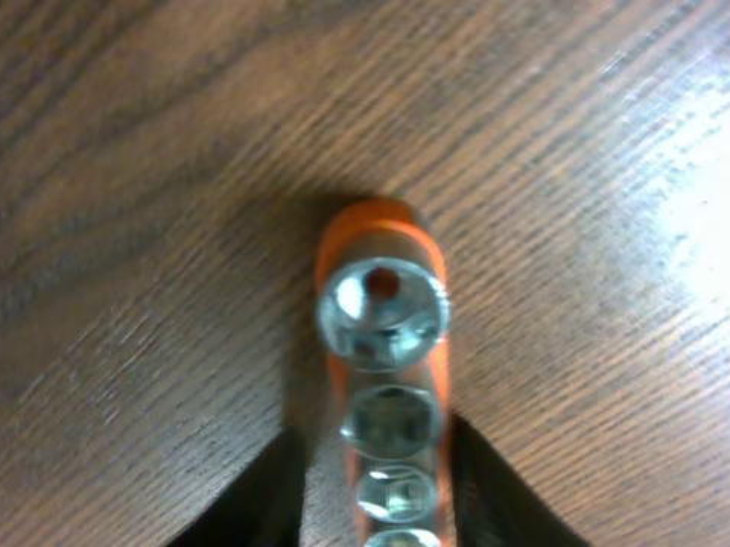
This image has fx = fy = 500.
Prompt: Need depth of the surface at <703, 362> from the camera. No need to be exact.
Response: 9 cm

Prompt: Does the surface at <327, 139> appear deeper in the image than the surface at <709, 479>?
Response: No

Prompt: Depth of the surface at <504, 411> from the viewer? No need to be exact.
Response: 9 cm

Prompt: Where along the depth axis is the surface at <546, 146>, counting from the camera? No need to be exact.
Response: 7 cm

